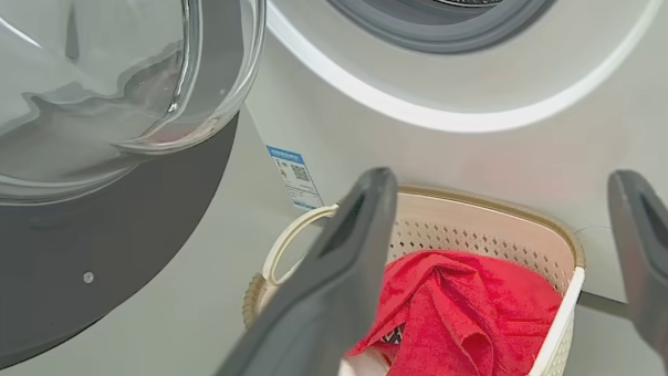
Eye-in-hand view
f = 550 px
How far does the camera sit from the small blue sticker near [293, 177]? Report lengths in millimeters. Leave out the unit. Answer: 786
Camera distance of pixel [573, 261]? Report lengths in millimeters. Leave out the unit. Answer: 481
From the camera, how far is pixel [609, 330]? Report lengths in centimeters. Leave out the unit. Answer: 56.2
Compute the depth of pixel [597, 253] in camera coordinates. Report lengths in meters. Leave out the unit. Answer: 0.522
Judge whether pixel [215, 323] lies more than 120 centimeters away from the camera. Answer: No.
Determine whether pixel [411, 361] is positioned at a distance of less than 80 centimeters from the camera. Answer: Yes.
